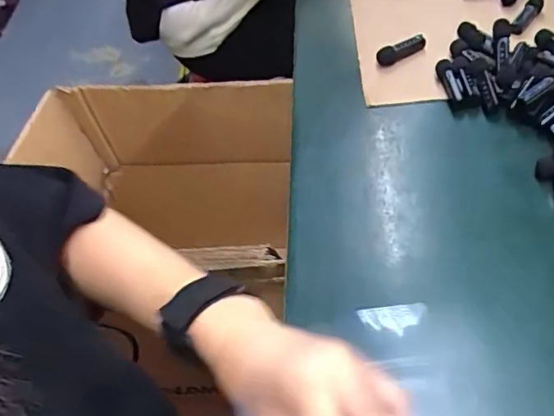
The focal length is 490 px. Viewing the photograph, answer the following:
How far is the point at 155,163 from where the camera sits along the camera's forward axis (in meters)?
0.888

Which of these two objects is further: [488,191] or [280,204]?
[280,204]

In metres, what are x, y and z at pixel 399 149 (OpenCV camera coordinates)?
(0.130, -0.059, 0.498)

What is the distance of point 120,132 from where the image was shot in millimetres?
849

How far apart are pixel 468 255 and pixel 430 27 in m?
0.443

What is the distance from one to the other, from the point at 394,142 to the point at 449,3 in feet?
0.968

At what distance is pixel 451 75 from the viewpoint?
1.696ft

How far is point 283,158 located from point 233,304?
555 mm

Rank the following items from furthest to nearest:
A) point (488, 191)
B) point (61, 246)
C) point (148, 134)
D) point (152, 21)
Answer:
point (152, 21) > point (148, 134) > point (488, 191) > point (61, 246)

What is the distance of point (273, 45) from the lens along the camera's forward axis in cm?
89.1

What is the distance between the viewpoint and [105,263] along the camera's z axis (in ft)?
1.154

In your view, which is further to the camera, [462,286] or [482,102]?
[482,102]

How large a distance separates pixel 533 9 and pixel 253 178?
50.1 cm

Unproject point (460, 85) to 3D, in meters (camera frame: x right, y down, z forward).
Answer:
(0.203, -0.132, 0.520)

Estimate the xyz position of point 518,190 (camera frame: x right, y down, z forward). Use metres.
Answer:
(0.230, -0.017, 0.433)

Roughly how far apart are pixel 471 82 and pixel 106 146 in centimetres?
59.2

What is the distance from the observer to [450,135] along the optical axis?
0.500 meters

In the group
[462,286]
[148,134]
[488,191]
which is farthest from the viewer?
[148,134]

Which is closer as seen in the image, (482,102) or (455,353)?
(455,353)

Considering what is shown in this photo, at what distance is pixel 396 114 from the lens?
536 mm

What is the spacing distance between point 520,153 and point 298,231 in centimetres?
23.3

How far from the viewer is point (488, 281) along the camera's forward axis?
390mm

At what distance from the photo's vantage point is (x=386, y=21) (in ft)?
2.502
